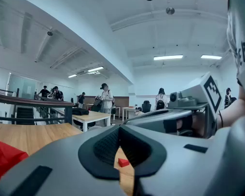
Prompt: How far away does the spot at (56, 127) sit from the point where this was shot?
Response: around 54.2 centimetres

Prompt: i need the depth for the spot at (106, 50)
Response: around 166.1 centimetres

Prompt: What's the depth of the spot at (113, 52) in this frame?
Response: around 197.6 centimetres

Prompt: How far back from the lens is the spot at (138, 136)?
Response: around 7.8 centimetres

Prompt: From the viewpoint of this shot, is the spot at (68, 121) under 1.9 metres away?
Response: yes

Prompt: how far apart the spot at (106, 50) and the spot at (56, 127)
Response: around 195.1 centimetres

